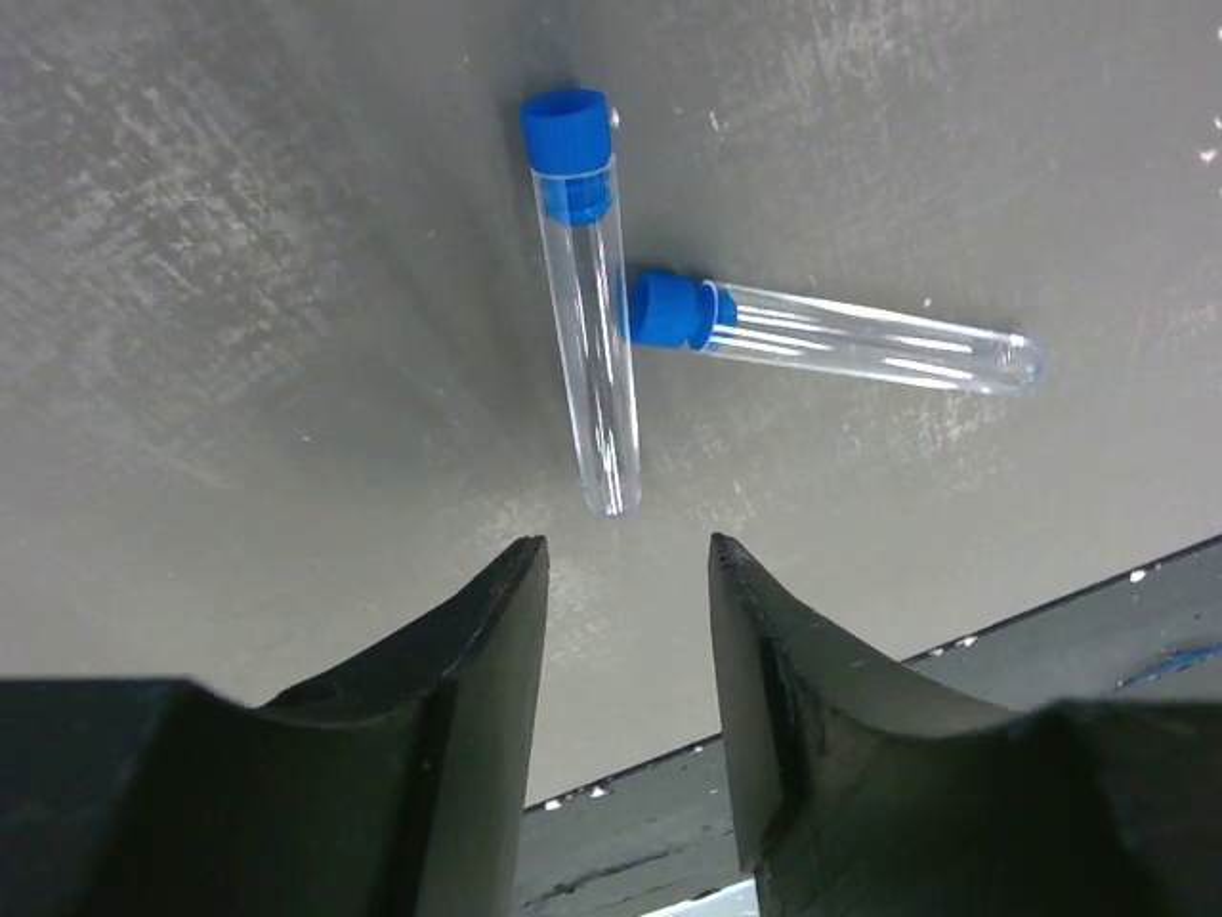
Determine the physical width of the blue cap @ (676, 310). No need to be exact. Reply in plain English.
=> Width-wise, the blue cap @ (676, 310) comes in at 1cm.
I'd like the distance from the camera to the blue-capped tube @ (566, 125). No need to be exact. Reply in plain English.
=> The blue-capped tube @ (566, 125) sits 10cm from the camera.
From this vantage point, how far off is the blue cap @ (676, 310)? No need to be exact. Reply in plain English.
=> In this image, the depth of the blue cap @ (676, 310) is roughly 13cm.
